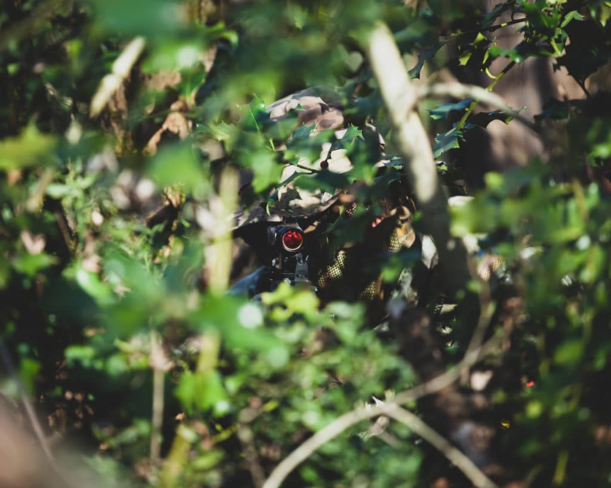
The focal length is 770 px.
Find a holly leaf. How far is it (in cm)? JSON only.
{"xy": [489, 118], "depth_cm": 84.0}
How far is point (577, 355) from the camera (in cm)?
50.5
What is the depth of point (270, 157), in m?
0.631
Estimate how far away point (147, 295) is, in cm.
48.7
